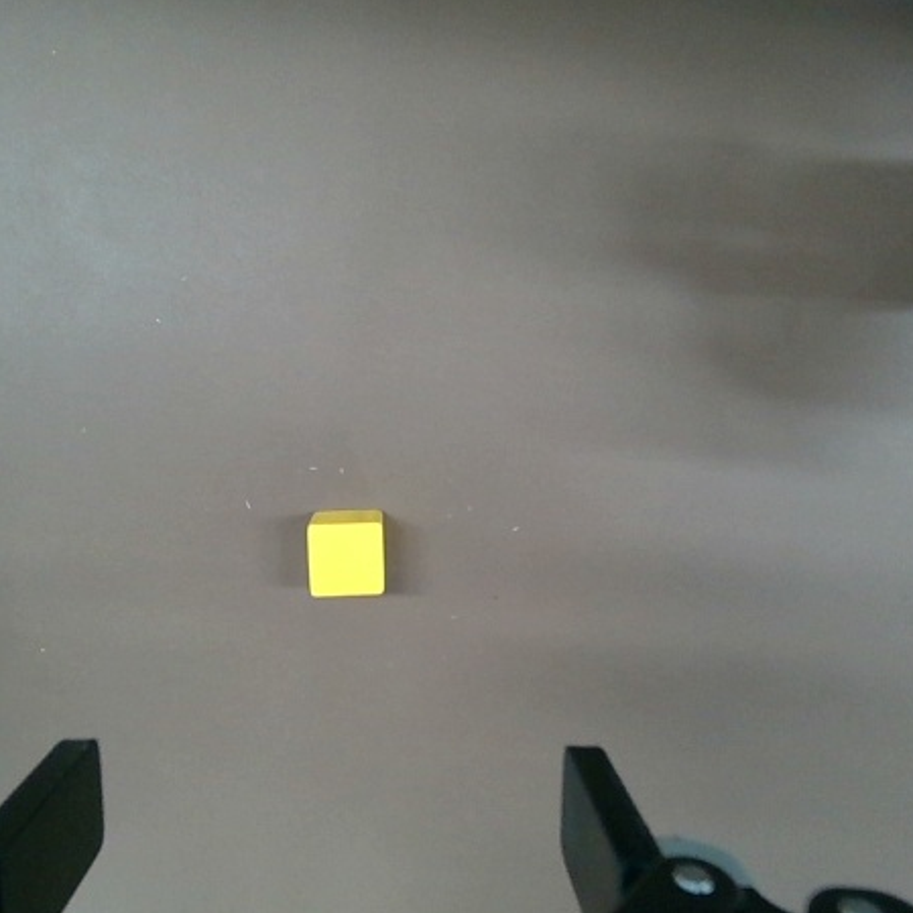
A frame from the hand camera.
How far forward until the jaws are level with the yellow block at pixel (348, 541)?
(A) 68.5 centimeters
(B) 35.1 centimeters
B
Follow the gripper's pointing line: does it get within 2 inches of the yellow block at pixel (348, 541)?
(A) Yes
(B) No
A
